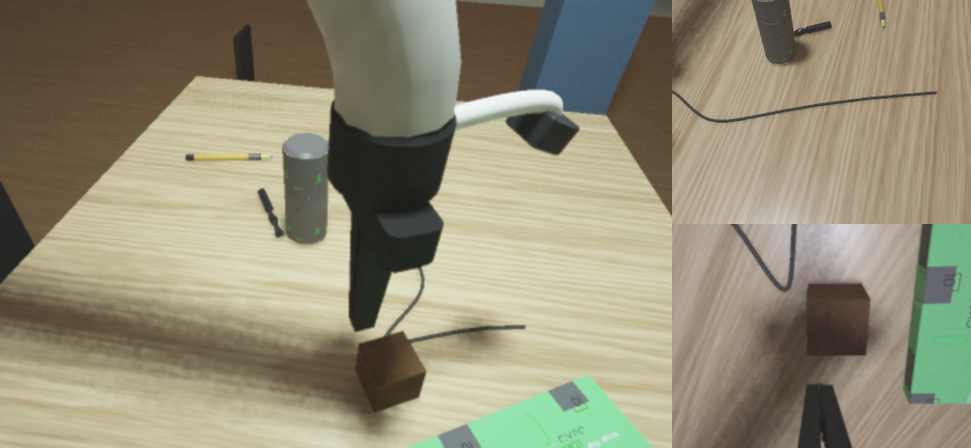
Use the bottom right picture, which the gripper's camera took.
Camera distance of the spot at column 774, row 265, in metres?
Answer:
about 0.236 metres
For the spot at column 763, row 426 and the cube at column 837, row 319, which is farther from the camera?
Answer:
the spot at column 763, row 426
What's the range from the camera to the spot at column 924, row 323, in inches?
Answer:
about 9.3 inches
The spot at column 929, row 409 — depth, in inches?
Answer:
about 11.9 inches
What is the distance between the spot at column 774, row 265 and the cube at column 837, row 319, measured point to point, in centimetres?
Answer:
about 7.5 centimetres
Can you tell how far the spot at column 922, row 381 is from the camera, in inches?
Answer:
about 10.2 inches
